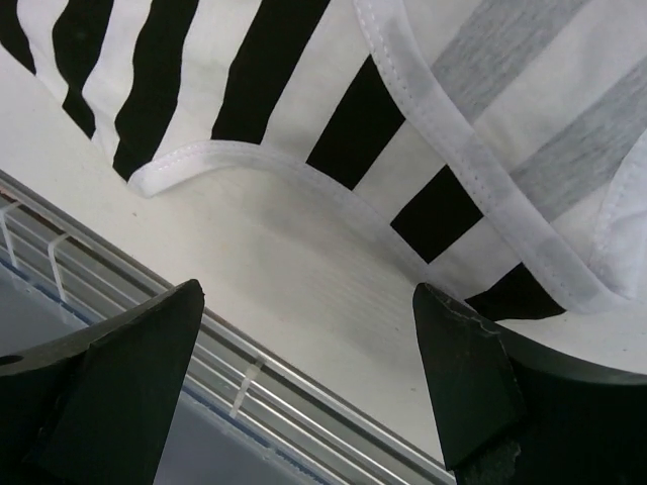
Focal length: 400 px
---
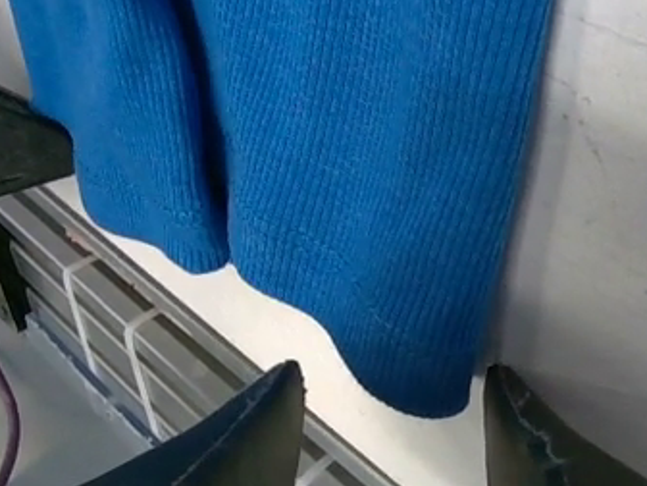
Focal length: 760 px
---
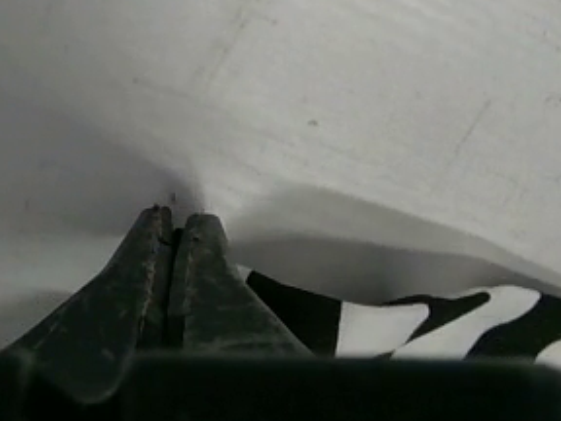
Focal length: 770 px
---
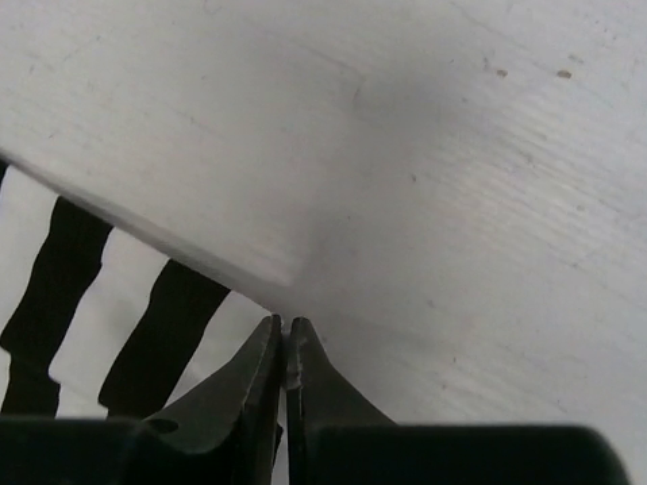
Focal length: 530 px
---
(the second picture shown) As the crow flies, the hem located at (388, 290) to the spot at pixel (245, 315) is 0.09 m.
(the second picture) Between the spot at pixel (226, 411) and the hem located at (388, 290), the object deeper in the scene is the hem located at (388, 290).
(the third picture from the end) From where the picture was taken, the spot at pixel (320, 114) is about 0.14 m away.
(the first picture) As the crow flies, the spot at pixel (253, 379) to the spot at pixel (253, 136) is 0.17 m.
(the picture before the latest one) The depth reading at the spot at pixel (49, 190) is 0.14 m.
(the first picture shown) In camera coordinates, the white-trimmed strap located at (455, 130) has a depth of 0.12 m.
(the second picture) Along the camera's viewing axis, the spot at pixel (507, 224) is 0.12 m out.
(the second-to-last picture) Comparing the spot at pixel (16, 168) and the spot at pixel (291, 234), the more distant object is the spot at pixel (291, 234).
